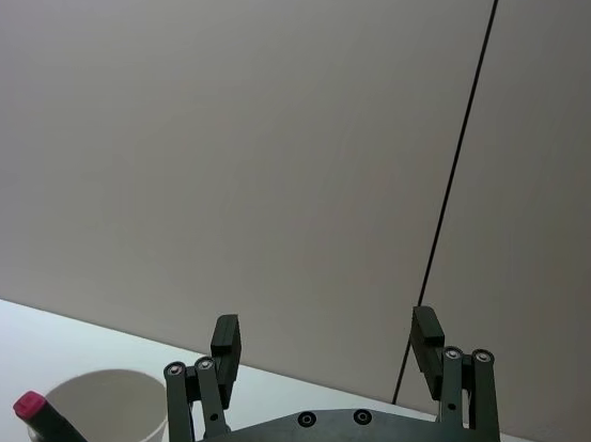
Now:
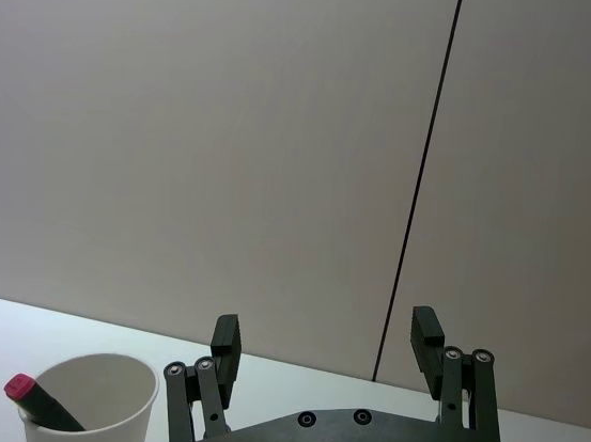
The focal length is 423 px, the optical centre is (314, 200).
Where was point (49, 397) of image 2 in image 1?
[60, 416]
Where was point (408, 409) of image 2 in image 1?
hidden
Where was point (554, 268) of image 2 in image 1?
[586, 290]
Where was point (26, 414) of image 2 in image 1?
[35, 434]
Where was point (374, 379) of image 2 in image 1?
[394, 402]
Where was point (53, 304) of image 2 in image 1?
[67, 314]
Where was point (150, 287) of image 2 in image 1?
[164, 299]
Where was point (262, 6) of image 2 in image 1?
[285, 16]
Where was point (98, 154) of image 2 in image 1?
[117, 163]
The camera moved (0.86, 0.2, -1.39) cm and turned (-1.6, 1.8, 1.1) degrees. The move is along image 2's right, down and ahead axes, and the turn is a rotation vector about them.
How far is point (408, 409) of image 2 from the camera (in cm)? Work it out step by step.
Match in image 1: hidden, so can't triangulate
Estimated depth ≈ 51.3 cm
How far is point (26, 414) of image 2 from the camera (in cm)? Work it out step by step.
Match in image 1: (35, 434)
Lens distortion: small
Corrected for the turn = (35, 434) rotated by (1.6, -1.8, -1.1) degrees = (24, 429)
Parallax in y = 429 - 414 = 15 px
Pixels from centre = 429 - 200 = 229 px
Depth = (focal length * move down - pixels from centre * move ahead) / parallax = (423 * 0.2 - 229 * (-1.39)) / 15 = (84.6 - (-318.31)) / 15 = 402.91 / 15 = 26.9 cm
